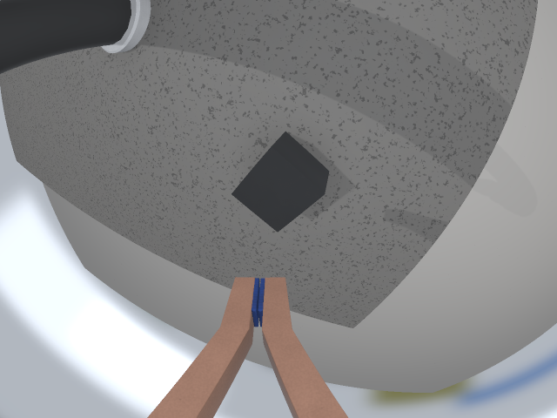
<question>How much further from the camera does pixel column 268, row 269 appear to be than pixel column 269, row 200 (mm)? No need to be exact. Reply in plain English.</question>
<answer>The extra depth of pixel column 268, row 269 over pixel column 269, row 200 is 131 millimeters.</answer>
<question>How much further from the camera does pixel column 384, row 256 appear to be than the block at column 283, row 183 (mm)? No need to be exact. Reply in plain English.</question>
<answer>The extra depth of pixel column 384, row 256 over the block at column 283, row 183 is 72 millimeters.</answer>
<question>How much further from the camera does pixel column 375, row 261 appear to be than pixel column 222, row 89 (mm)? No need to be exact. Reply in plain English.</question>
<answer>The extra depth of pixel column 375, row 261 over pixel column 222, row 89 is 70 millimeters.</answer>
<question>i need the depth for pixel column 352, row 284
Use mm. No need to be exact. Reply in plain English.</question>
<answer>From the viewpoint of this photo, pixel column 352, row 284 is 307 millimeters away.</answer>
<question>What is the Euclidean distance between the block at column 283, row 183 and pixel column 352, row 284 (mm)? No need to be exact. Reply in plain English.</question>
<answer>Pixel column 352, row 284 lies at a distance from the block at column 283, row 183 of about 202 millimeters.</answer>
